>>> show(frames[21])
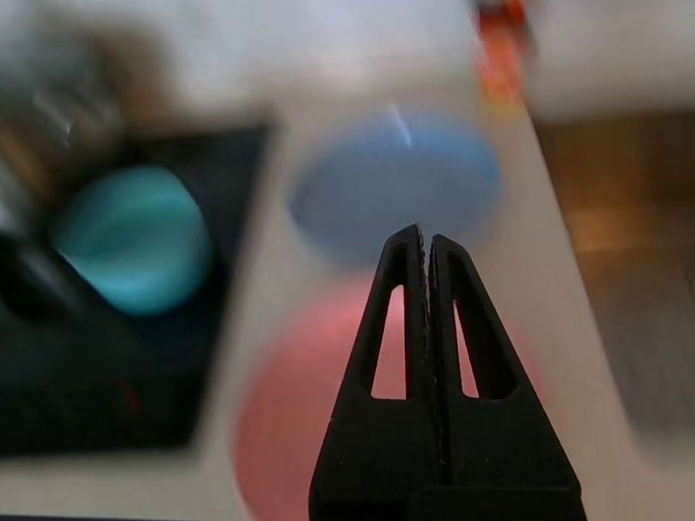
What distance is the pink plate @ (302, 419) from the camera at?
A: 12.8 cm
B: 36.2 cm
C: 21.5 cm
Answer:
B
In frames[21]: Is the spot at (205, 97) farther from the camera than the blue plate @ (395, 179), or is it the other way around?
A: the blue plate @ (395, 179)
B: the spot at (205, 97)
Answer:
B
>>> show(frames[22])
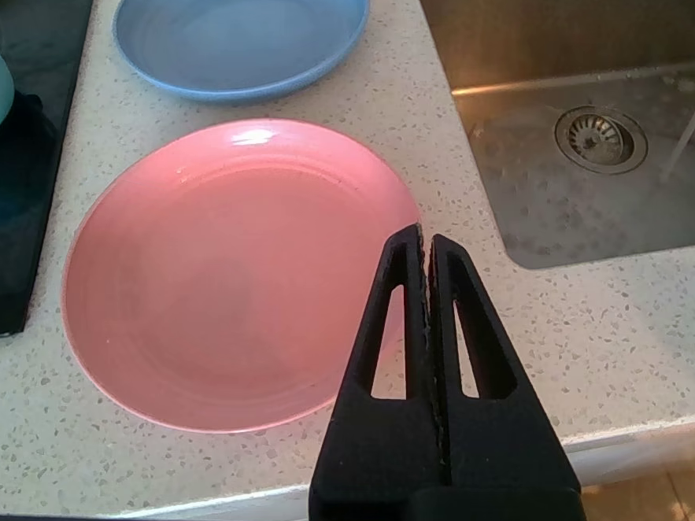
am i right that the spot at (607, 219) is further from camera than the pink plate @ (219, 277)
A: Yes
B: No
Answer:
A
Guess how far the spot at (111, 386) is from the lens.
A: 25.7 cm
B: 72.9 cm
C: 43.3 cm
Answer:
A
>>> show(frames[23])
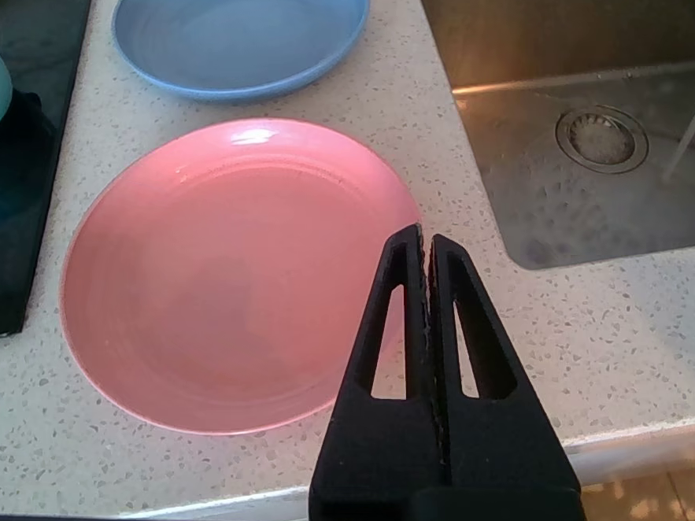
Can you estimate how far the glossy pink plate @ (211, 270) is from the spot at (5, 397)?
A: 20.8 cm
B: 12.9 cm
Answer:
B
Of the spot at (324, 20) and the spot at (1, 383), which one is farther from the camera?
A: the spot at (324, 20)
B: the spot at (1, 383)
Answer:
A
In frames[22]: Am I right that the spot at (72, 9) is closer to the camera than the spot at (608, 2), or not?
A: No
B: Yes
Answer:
B
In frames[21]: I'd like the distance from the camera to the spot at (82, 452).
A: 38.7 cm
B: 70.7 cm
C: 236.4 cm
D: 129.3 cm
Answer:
A
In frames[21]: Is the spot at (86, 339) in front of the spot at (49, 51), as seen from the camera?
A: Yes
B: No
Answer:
A
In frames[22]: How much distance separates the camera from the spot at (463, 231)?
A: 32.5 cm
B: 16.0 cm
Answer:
A
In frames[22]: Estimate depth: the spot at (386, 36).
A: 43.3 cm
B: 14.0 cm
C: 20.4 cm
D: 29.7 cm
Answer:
A
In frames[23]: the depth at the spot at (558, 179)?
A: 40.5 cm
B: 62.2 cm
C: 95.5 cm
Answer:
B
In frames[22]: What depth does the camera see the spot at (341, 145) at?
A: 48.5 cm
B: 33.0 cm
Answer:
B
